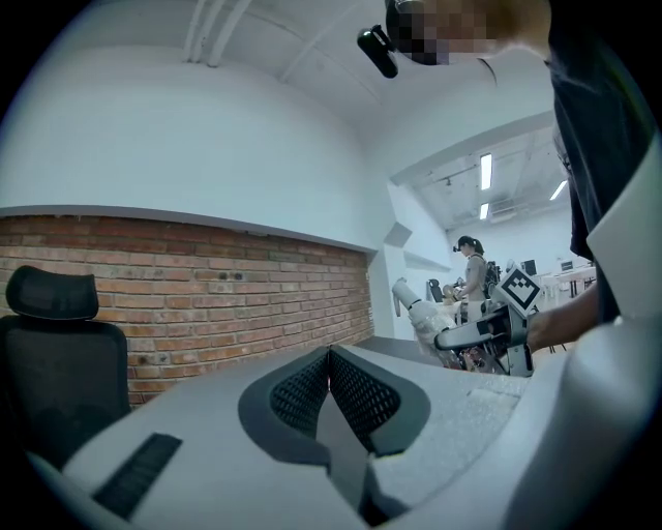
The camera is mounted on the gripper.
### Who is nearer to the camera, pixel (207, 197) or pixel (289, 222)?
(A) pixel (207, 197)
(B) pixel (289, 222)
(A)

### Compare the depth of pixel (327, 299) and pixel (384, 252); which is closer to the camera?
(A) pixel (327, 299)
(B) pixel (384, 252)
(A)

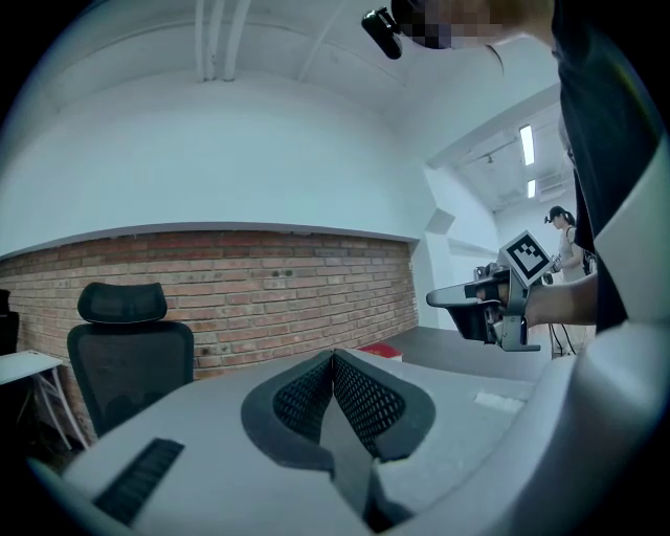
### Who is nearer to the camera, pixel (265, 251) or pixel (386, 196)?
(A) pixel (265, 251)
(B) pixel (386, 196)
(A)

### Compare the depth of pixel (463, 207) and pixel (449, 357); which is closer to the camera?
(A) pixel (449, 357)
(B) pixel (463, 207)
(A)

